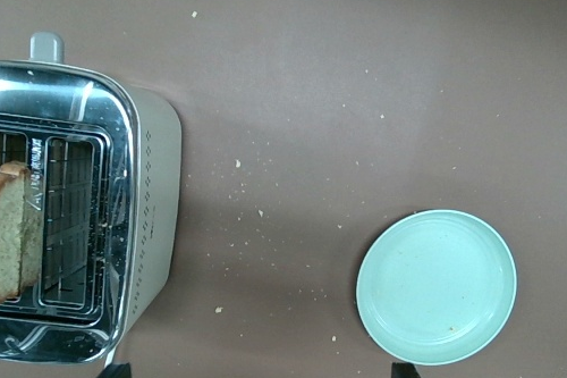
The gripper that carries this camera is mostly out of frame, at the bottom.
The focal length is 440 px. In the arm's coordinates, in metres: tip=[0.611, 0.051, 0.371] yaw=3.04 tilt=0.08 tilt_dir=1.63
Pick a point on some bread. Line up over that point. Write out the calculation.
Bread: at (0, 254)
Spot straight below the gripper: (277, 204)
Gap right in the picture ≈ -0.198 m
Gap up in the picture ≈ 0.004 m
Picture right, in the arm's axes = (cos(yaw), sin(yaw)) = (cos(3.04), sin(3.04)) = (-0.995, 0.101)
Picture up, in the arm's axes = (-sin(yaw), cos(yaw)) = (-0.101, -0.995)
Move = gap right × picture right + gap up × picture up = -0.198 × (-0.995, 0.101) + 0.004 × (-0.101, -0.995) = (0.197, -0.024) m
Target = tip + move = (0.611, 0.051) + (0.197, -0.024) = (0.808, 0.027) m
Distance to move = √(0.197² + (-0.024)²) = 0.198 m
Lined up to begin with (within 0.02 m)? 0.198 ≥ 0.02, so no
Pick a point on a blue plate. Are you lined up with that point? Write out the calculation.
Blue plate: at (437, 279)
Spot straight below the gripper: (277, 204)
Gap right in the picture ≈ 0.197 m
Gap up in the picture ≈ -0.101 m
Picture right, in the arm's axes = (cos(yaw), sin(yaw)) = (cos(3.04), sin(3.04)) = (-0.995, 0.101)
Picture up, in the arm's axes = (-sin(yaw), cos(yaw)) = (-0.101, -0.995)
Move = gap right × picture right + gap up × picture up = 0.197 × (-0.995, 0.101) + (-0.101) × (-0.101, -0.995) = (-0.186, 0.120) m
Target = tip + move = (0.611, 0.051) + (-0.186, 0.120) = (0.425, 0.171) m
Distance to move = √((-0.186)² + 0.120²) = 0.221 m
Lined up (within 0.02 m)? 0.221 ≥ 0.02, so no
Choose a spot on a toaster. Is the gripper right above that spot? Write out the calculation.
Toaster: at (96, 139)
Spot straight below the gripper: (277, 204)
Gap right in the picture ≈ -0.135 m
Gap up in the picture ≈ 0.086 m
Picture right, in the arm's axes = (cos(yaw), sin(yaw)) = (cos(3.04), sin(3.04)) = (-0.995, 0.101)
Picture up, in the arm's axes = (-sin(yaw), cos(yaw)) = (-0.101, -0.995)
Move = gap right × picture right + gap up × picture up = -0.135 × (-0.995, 0.101) + 0.086 × (-0.101, -0.995) = (0.126, -0.099) m
Target = tip + move = (0.611, 0.051) + (0.126, -0.099) = (0.737, -0.048) m
Distance to move = √(0.126² + (-0.099)²) = 0.160 m
Lined up (within 0.02 m)? 0.160 ≥ 0.02, so no
